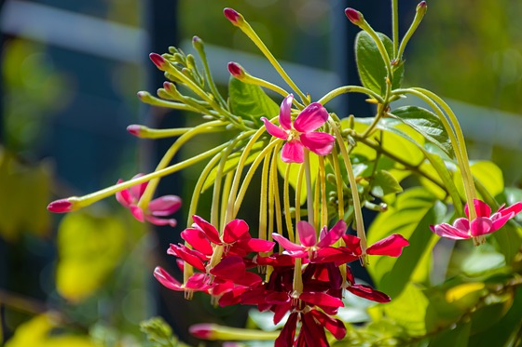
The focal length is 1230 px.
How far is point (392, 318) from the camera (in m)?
0.551
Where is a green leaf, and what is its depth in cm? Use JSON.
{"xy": [412, 230], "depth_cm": 53.9}
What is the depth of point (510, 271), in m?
0.561
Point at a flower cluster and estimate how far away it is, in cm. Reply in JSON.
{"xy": [281, 279], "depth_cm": 43.0}
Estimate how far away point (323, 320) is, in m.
0.438
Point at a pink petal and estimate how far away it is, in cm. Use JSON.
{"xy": [368, 293], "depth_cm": 42.2}
